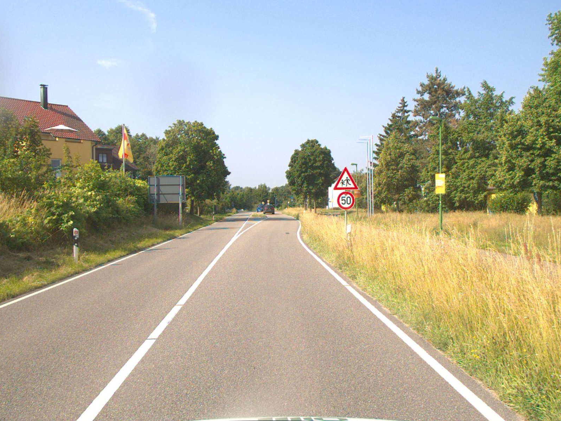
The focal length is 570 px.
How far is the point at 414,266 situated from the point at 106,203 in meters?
21.3

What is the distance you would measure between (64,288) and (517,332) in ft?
28.5

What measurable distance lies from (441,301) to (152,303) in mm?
4677

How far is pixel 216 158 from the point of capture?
61020 millimetres

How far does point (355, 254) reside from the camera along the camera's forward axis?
13.3m

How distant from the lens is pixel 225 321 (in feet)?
24.9

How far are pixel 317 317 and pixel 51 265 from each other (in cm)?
993

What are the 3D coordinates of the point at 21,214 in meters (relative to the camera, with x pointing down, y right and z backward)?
(0.12, -7.98, -17.34)

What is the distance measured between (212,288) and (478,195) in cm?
4377

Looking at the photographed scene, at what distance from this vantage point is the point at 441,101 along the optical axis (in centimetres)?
6577

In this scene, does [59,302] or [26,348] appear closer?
[26,348]

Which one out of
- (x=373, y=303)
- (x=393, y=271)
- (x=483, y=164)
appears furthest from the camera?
(x=483, y=164)

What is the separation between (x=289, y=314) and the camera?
8127 mm

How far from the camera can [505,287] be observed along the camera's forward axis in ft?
21.4

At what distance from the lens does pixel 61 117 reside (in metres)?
56.5

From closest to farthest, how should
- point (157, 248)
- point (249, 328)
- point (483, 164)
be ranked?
point (249, 328), point (157, 248), point (483, 164)

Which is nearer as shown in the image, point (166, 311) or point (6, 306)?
point (166, 311)

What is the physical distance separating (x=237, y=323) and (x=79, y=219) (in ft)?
45.1

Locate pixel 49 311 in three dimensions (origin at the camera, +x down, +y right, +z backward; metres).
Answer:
(1.48, -3.57, -8.71)

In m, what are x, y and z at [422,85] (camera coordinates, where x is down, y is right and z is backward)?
(-13.95, 16.65, -66.61)

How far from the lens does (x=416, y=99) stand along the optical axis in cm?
6699

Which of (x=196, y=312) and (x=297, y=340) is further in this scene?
(x=196, y=312)

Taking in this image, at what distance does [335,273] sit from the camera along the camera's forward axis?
13.2 metres
